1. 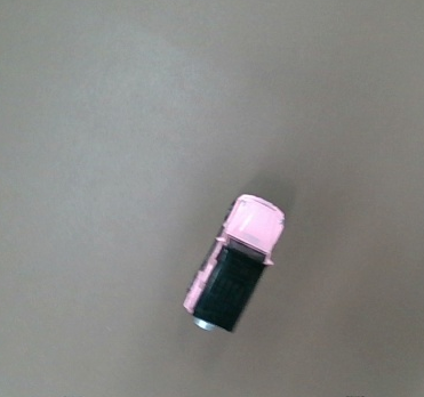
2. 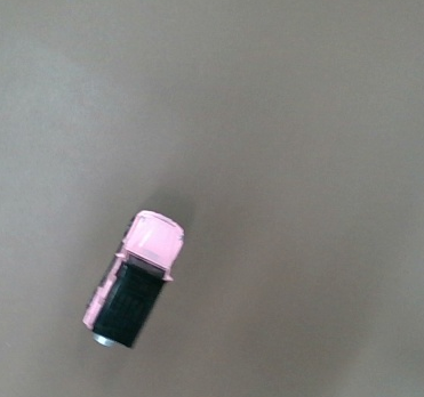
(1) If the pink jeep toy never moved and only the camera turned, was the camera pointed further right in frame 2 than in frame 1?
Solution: Yes
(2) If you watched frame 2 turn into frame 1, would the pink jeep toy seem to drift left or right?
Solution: Right
